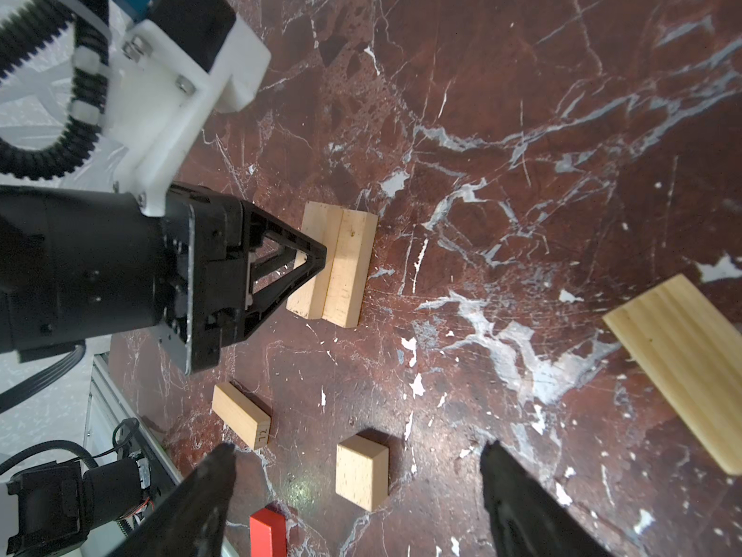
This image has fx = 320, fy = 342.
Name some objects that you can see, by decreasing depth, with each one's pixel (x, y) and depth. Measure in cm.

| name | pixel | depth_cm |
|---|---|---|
| wooden block | [251, 423] | 27.8 |
| wooden block | [350, 269] | 21.9 |
| wooden block | [362, 468] | 19.8 |

